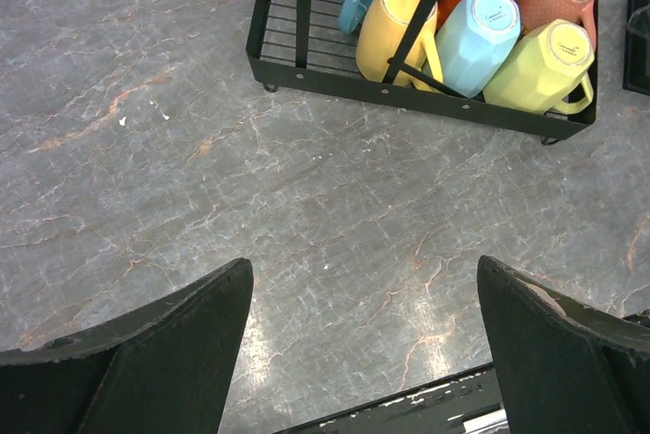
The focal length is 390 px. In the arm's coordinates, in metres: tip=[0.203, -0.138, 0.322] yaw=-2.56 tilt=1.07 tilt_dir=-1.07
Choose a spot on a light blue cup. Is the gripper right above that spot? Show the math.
Light blue cup: pixel (478, 36)
Going straight down, the gripper lands at: (326, 283)
Offset right in the image ≈ 0.138 m
Offset up in the image ≈ 0.234 m
Image right, in the arm's axes = (cos(yaw), sin(yaw)) = (cos(-2.56), sin(-2.56)) = (-0.836, -0.549)
Image up, in the arm's axes = (-sin(yaw), cos(yaw)) = (0.549, -0.836)
Move = offset right × image right + offset up × image up = 0.138 × (-0.836, -0.549) + 0.234 × (0.549, -0.836) = (0.013, -0.271) m
New position = tip + move = (0.203, -0.138) + (0.013, -0.271) = (0.216, -0.409) m
Distance to move = √(0.013² + (-0.271)²) = 0.271 m
Lined up (within 0.02 m)? 0.271 ≥ 0.02, so no
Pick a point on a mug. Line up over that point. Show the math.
Mug: pixel (543, 70)
Going straight down, the gripper lands at: (326, 283)
Offset right in the image ≈ 0.209 m
Offset up in the image ≈ 0.207 m
Image right, in the arm's axes = (cos(yaw), sin(yaw)) = (cos(-2.56), sin(-2.56)) = (-0.836, -0.549)
Image up, in the arm's axes = (-sin(yaw), cos(yaw)) = (0.549, -0.836)
Move = offset right × image right + offset up × image up = 0.209 × (-0.836, -0.549) + 0.207 × (0.549, -0.836) = (-0.061, -0.288) m
New position = tip + move = (0.203, -0.138) + (-0.061, -0.288) = (0.142, -0.426) m
Distance to move = √((-0.061)² + (-0.288)²) = 0.294 m
Lined up before the move (within 0.02 m)? 0.294 ≥ 0.02, so no
